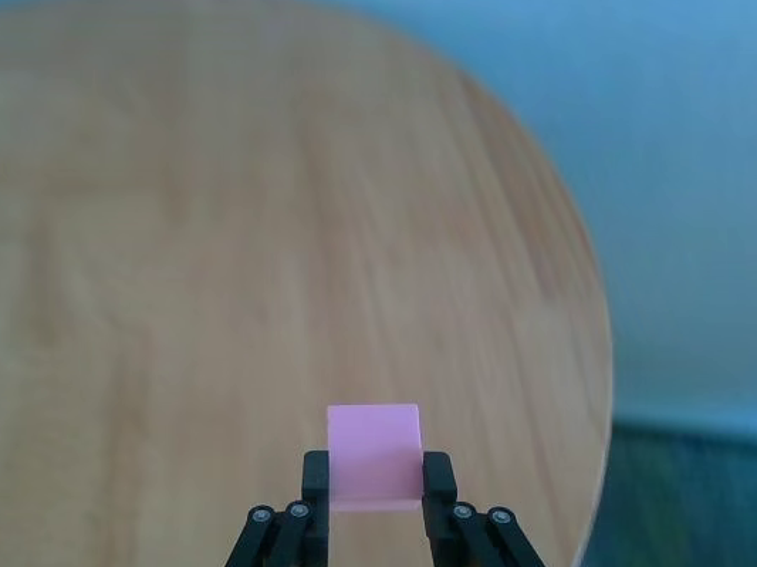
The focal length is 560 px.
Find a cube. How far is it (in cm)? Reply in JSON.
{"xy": [375, 455], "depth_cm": 17.1}
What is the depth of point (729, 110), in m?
0.483
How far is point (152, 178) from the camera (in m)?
0.337
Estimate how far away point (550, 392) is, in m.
0.254
